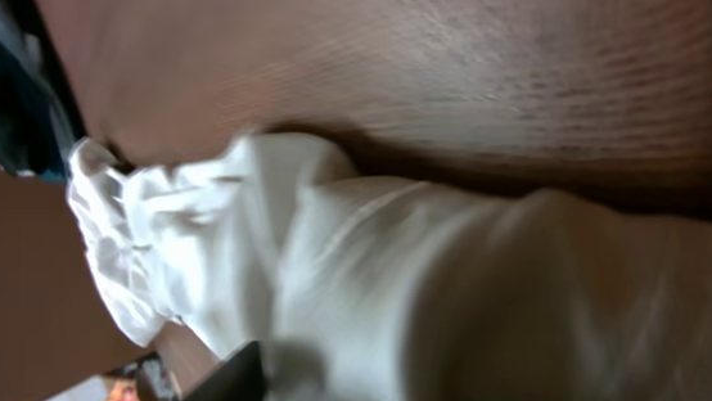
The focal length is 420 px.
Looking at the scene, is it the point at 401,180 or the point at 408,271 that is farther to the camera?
the point at 401,180

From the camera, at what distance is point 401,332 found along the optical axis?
0.07 meters

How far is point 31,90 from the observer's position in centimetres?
54.9

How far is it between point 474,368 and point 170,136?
27.1 cm

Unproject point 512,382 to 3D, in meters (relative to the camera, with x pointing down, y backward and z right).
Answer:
(0.031, -0.068, 0.026)

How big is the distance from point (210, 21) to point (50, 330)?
92.0cm

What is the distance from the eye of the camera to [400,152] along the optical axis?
0.11 m

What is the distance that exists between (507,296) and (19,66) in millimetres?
676

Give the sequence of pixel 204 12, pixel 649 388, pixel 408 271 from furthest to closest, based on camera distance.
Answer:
1. pixel 204 12
2. pixel 408 271
3. pixel 649 388

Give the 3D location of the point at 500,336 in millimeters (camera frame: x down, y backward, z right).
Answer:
(23, -70, 25)

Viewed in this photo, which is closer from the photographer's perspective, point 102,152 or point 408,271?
point 408,271

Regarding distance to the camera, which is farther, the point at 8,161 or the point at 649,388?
the point at 8,161

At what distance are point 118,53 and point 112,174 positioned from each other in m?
0.13

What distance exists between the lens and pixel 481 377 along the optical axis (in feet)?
0.23

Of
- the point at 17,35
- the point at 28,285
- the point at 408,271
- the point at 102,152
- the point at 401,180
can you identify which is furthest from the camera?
the point at 28,285

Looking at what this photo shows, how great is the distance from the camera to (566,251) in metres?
0.07

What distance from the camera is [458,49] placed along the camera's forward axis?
8.9 centimetres

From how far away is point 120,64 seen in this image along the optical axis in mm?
327

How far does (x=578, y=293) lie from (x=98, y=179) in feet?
1.51

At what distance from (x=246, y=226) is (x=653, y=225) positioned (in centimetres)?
11.7

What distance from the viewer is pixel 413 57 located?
3.91 inches

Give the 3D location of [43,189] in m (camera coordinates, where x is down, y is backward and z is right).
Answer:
(-0.020, -0.794, -0.580)

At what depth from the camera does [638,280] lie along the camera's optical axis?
0.06m
